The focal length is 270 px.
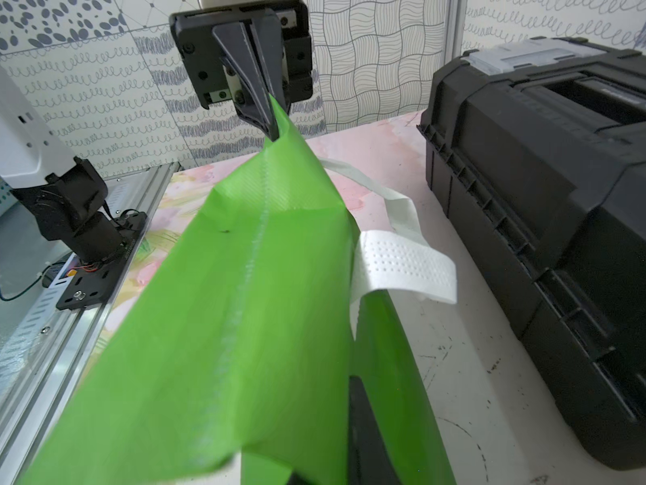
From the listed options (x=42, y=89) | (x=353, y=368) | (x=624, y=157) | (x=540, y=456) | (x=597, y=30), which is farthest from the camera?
(x=42, y=89)

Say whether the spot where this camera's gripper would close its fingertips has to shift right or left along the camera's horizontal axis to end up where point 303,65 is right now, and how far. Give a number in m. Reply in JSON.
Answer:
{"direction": "left", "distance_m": 0.023}

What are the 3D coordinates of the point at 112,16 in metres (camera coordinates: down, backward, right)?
(-0.398, -0.527, -0.394)

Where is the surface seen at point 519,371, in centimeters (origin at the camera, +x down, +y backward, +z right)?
(11.4, -25.0, 18.8)

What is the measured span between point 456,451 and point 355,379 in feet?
0.68

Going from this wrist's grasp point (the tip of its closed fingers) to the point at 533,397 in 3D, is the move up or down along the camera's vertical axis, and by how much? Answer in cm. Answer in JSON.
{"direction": "down", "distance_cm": 8.0}

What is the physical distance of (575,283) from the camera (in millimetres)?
177

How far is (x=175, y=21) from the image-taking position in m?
0.19

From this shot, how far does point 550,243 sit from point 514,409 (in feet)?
0.47

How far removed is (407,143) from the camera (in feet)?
1.90

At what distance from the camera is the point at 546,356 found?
0.723 feet

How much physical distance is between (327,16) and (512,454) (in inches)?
28.41

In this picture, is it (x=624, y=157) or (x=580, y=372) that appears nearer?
(x=624, y=157)

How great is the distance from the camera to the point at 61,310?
418 millimetres

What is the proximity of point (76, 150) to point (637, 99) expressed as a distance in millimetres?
957

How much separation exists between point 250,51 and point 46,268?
54.2 centimetres

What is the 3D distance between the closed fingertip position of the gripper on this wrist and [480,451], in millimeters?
206

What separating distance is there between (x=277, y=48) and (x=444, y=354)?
0.29 meters

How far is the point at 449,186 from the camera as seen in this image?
36.0 centimetres

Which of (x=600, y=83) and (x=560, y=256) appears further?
(x=600, y=83)

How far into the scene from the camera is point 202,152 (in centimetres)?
71.0

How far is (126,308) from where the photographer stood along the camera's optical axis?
0.40 metres

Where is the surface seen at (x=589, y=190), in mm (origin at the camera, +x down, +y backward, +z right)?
(-31, -160, 168)

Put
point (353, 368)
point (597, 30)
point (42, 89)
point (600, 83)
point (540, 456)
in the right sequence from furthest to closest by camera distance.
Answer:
point (42, 89) → point (597, 30) → point (600, 83) → point (540, 456) → point (353, 368)

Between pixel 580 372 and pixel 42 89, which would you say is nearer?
pixel 580 372

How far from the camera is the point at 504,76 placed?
10.61 inches

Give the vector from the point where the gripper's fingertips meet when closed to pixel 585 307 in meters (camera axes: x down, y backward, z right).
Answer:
(-0.009, -0.071, 0.164)
